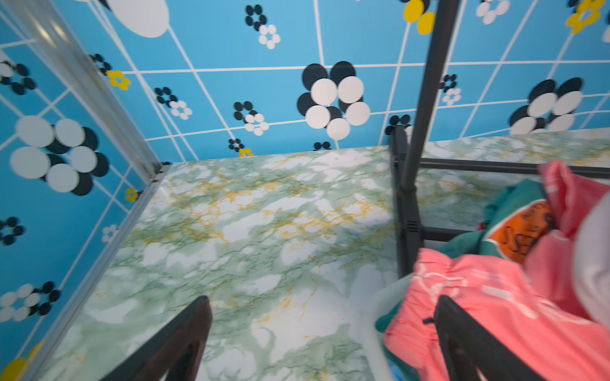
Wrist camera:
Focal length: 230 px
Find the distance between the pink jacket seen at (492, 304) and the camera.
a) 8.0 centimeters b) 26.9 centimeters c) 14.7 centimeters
c
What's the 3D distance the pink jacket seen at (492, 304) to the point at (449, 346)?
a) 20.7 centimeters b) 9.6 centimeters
b
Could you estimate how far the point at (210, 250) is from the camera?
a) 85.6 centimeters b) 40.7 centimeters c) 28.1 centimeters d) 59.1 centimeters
b
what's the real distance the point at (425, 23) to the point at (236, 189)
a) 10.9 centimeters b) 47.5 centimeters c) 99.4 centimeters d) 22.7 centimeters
b
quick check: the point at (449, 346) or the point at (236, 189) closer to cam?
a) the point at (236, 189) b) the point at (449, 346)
b
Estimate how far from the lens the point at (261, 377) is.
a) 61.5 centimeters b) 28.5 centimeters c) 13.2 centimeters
b
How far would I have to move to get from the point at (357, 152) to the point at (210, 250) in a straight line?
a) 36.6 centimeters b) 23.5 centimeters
a
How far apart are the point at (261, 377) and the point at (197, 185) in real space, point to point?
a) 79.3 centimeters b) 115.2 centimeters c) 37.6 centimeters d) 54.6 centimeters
c
